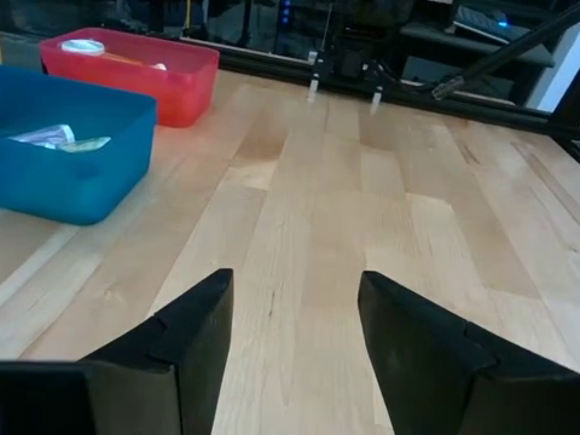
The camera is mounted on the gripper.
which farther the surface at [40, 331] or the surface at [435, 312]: The surface at [40, 331]
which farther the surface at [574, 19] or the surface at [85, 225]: The surface at [574, 19]
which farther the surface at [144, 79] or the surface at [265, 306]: The surface at [144, 79]
